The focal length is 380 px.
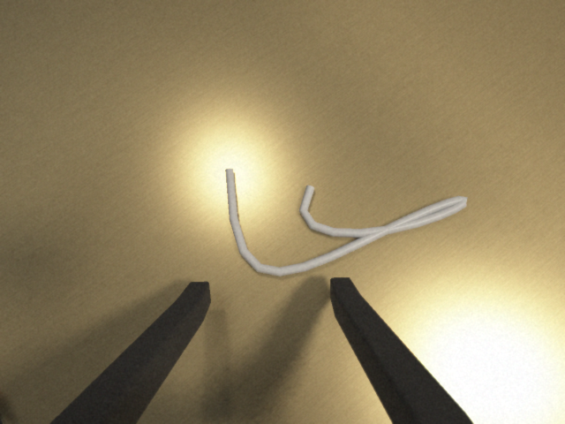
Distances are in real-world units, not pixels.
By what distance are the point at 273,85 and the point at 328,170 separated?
6.6 cm

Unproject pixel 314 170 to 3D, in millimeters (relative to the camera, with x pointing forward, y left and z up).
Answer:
(215, -18, 24)

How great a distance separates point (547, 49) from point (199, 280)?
248 mm

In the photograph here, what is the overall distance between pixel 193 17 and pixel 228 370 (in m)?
0.221

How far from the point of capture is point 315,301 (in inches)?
7.60

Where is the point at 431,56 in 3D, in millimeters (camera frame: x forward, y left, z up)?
(233, -92, 96)

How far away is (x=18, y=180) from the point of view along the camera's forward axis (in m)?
0.223

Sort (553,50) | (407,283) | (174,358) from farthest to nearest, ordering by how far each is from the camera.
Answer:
1. (553,50)
2. (407,283)
3. (174,358)

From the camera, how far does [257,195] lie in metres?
0.212

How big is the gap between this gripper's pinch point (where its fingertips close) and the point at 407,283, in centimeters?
7.1

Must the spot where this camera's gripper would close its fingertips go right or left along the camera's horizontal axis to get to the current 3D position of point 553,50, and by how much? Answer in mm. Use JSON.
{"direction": "right", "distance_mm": 170}

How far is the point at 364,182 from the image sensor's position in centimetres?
21.1

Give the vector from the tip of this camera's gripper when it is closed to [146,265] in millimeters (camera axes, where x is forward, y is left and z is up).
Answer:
(25, 68, 9)

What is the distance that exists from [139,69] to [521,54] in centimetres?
23.7

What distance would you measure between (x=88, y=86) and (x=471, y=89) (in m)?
0.237

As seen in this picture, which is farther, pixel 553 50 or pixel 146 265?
pixel 553 50

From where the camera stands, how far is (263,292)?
19.6cm

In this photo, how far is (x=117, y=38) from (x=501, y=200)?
25.7 cm

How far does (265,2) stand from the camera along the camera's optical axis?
25.3 centimetres

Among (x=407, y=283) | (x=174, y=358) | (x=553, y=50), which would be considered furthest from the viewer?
(x=553, y=50)

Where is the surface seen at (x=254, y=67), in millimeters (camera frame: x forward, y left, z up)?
(238, 18, 91)

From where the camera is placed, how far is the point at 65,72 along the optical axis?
0.245 meters

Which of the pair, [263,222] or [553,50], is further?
[553,50]

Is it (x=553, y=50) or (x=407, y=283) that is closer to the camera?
(x=407, y=283)

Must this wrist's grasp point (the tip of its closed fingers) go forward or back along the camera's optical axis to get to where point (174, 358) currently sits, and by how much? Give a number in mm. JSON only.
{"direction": "back", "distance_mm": 42}

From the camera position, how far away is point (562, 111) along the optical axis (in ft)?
0.712

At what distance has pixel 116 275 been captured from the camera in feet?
0.666
